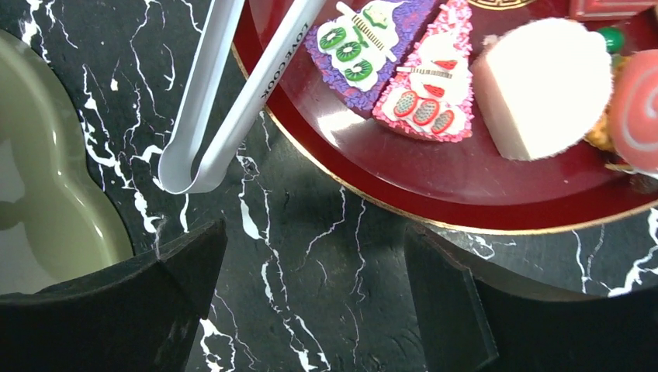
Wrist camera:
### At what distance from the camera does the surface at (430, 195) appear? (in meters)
I'd estimate 0.195m.

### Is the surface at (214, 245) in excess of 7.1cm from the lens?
Yes.

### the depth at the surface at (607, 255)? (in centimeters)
That's 19.2cm.

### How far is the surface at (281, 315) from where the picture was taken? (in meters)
It's about 0.222m away.

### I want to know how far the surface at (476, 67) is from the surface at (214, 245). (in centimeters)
They're about 14.6cm apart.

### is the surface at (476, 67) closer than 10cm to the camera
No.

